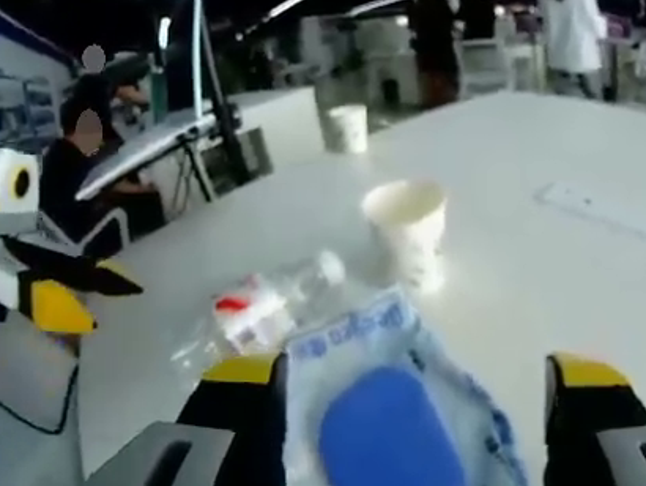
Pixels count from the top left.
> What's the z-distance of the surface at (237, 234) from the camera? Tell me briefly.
The camera is separated from the surface at (237, 234) by 460mm.
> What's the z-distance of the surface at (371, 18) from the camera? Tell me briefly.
The camera is separated from the surface at (371, 18) by 3777mm.
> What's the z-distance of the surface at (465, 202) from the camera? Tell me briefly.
The camera is separated from the surface at (465, 202) by 370mm.
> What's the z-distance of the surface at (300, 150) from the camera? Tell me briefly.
The camera is separated from the surface at (300, 150) by 2038mm.
